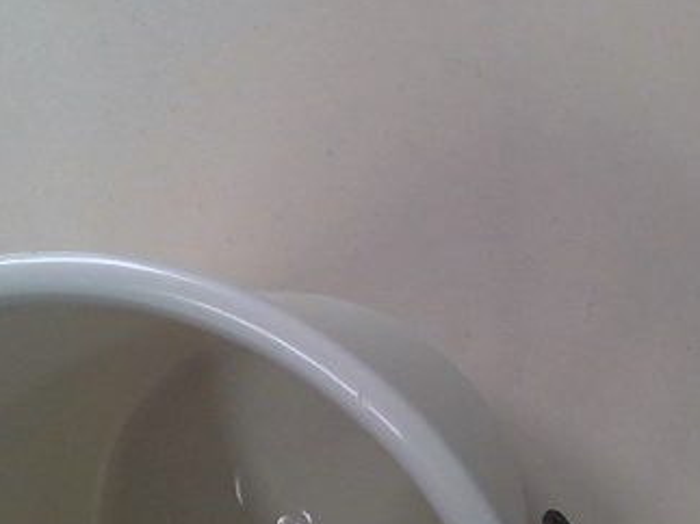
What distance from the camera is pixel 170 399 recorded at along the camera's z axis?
16.9 cm

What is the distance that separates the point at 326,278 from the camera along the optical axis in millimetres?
179

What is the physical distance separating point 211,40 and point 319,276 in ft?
0.176

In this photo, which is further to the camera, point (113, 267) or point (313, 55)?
point (313, 55)

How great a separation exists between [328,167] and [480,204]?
0.032m

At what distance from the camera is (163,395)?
6.66 inches

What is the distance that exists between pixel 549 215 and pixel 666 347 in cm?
3.7

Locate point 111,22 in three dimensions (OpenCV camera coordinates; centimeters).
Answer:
(-4.8, -4.8, 18.7)

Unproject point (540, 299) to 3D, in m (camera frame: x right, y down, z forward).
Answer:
(0.040, 0.008, 0.178)

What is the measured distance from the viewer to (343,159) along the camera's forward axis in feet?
0.599

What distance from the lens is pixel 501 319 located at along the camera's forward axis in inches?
6.98

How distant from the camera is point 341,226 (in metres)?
0.180

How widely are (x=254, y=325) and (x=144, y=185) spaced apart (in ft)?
0.380

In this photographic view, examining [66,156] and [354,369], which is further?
[66,156]

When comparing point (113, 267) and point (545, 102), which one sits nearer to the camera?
point (113, 267)

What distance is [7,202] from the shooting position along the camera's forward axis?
7.17 inches

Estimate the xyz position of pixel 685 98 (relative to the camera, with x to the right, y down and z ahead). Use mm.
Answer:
(72, -35, 183)

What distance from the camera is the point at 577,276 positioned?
178 mm

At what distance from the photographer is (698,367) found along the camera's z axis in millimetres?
175

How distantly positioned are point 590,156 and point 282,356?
0.126 meters

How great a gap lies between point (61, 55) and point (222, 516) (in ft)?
0.323
